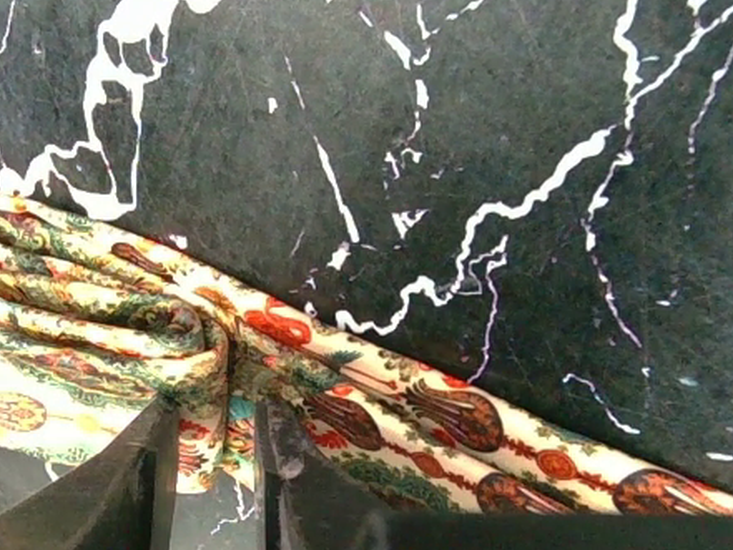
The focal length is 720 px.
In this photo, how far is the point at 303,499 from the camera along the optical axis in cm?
8.8

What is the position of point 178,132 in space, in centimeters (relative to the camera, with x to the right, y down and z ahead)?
(-3.5, -2.7, 13.4)

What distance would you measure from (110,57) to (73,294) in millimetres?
47

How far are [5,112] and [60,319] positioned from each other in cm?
5.8

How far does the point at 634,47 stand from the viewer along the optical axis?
93 mm

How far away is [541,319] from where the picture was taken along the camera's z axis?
0.373 ft

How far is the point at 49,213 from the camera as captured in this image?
0.15 meters

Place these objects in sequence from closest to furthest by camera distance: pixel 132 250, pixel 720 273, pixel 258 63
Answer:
1. pixel 720 273
2. pixel 258 63
3. pixel 132 250

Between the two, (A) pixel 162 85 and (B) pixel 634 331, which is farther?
(A) pixel 162 85

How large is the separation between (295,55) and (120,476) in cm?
6.9

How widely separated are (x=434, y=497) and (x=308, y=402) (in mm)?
28

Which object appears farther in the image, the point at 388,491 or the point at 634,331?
the point at 388,491

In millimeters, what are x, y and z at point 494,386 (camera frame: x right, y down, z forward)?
(21, 19, 123)

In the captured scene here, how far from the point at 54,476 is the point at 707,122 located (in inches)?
8.28

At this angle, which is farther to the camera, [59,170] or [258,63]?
[59,170]

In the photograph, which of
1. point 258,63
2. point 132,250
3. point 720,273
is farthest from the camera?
point 132,250

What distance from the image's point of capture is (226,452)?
6.19 inches

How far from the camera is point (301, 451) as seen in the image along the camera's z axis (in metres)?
0.11

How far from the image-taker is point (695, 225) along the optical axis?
9.8cm

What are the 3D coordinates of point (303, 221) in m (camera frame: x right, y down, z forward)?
(-0.012, -0.009, 0.128)

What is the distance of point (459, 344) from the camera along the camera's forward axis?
0.402 ft

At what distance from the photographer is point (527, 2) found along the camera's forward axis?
9.7 cm

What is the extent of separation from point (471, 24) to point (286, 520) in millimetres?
68
